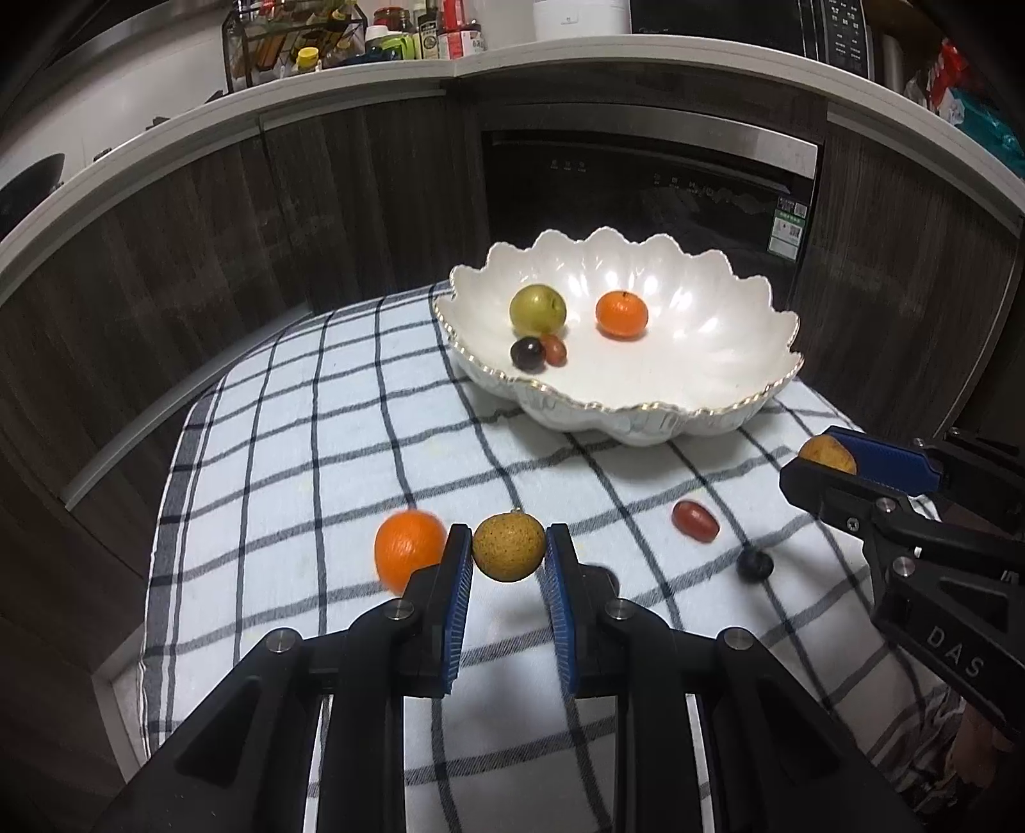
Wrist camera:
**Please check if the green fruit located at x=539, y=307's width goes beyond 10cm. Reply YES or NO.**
NO

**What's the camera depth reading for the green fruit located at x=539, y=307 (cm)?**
31.0

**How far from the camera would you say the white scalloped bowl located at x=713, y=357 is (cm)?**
30.5

